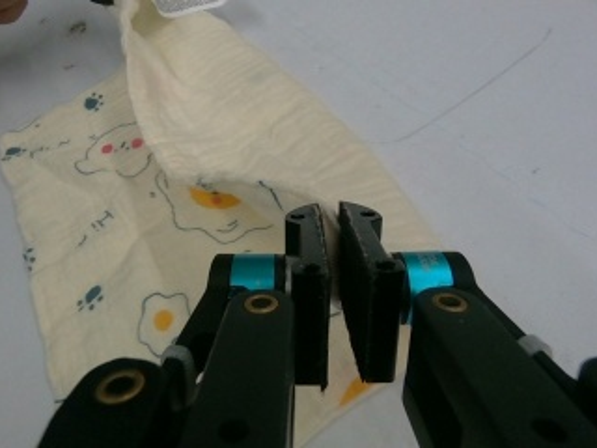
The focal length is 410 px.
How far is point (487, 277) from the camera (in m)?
0.169
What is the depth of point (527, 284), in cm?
16.4
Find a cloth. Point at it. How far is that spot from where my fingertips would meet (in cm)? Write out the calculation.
Where the fingertips would meet: pixel (318, 247), depth ≈ 11.2 cm
Cloth: pixel (114, 224), depth ≈ 23.2 cm
Forward = object depth - fingertip depth = 23.2 - 11.2 = 12.0 cm
Right of the fingertips ≈ -10.7 cm
Down from the fingertips ≈ -0.6 cm
Total distance = √(forward² + right² + down²) = √(12.0² + (-10.7)² + (-0.6)²) = 16.1 cm
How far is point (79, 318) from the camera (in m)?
0.205
